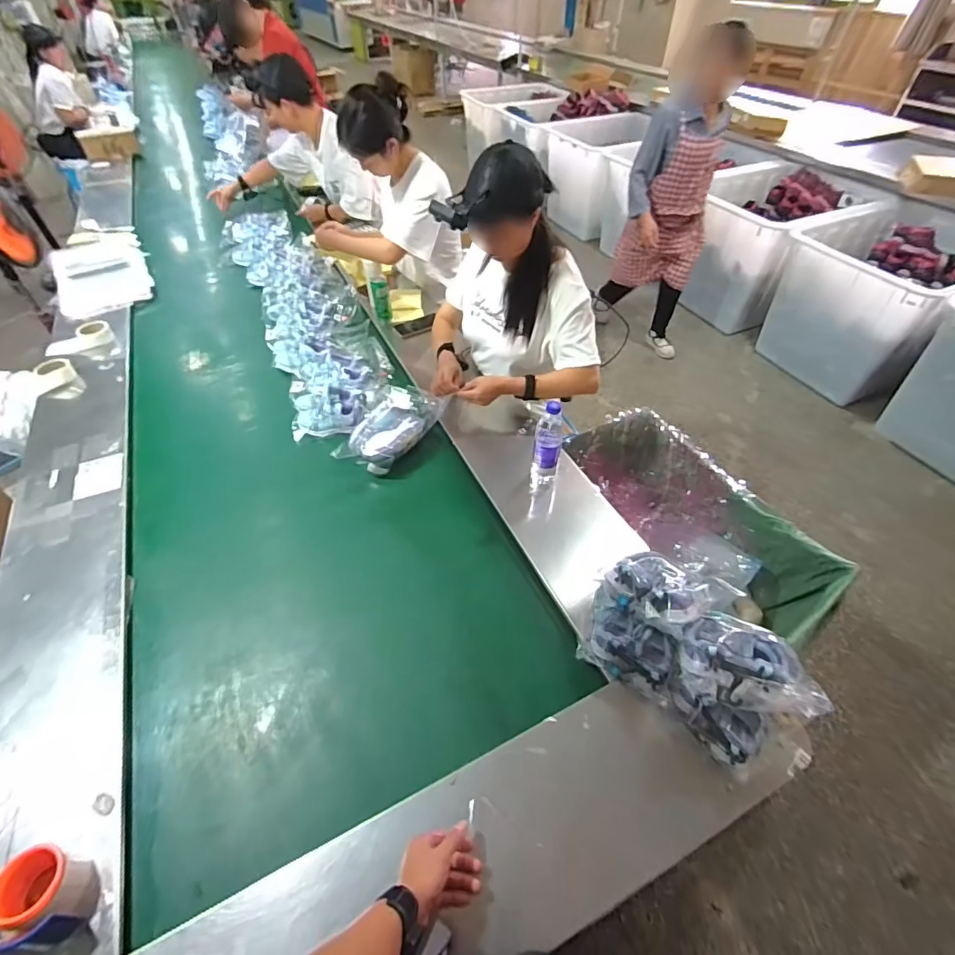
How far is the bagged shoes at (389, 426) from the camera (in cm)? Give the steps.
Endpoints: (433, 396), (368, 472)
Actual span ~ 27.4 cm
Apparent span = sqrt((433 - 368)**2 + (472 - 396)**2) = 100 px
Focal length ~ 470 px
Distance = focal length * actual span / apparent span = 470 * 27.4 / 100 = 128.8 cm
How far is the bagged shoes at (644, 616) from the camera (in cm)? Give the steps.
Endpoints: (669, 561), (611, 680)
Actual span ~ 24.2 cm
Apparent span = sqrt((669 - 611)**2 + (680 - 561)**2) = 132 px
Distance = focal length * actual span / apparent span = 470 * 24.2 / 132 = 86.2 cm
